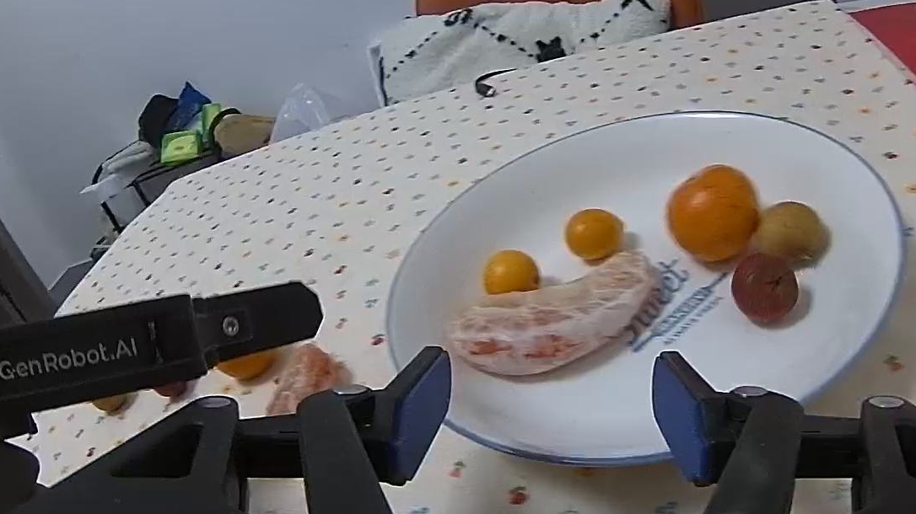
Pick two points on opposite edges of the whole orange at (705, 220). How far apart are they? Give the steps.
True size ≈ 3.9 cm
Edges: (675, 240), (754, 189)
Size in pixels = √((754 − 675)² + (240 − 189)²) = 94 px
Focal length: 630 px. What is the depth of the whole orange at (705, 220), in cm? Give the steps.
Distance from the camera = focal length × true size ÷ size in pixels = 630 × 3.9 ÷ 94 = 26.1 cm
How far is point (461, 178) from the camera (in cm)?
41.8
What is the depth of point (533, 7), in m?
0.897
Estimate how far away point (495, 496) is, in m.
0.207
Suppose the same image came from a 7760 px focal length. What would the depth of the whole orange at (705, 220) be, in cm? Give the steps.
Distance from the camera = focal length × true size ÷ size in pixels = 7760 × 3.9 ÷ 94 = 322.0 cm
